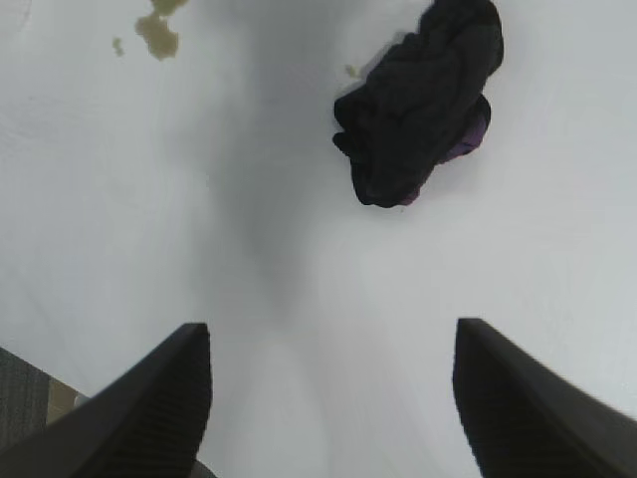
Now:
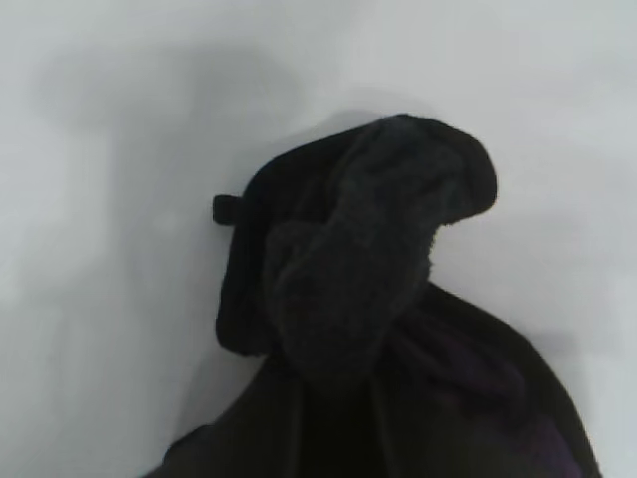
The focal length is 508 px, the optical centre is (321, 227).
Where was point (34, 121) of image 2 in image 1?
out of view
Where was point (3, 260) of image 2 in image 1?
out of view
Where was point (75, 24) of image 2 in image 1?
out of view
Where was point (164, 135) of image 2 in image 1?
out of view
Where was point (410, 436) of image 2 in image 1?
on the gripper
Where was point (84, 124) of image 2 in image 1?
out of view
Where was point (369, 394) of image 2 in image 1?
on the gripper
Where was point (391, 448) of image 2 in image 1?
on the gripper
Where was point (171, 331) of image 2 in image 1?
out of view
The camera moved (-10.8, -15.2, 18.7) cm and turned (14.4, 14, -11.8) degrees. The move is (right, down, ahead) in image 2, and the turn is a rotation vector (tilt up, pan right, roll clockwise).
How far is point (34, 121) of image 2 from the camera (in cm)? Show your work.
Same point in image 1: out of view, so can't triangulate
Depth: about 17.4 cm
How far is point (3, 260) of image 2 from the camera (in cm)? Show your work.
Same point in image 1: out of view, so can't triangulate
Depth: about 16.4 cm
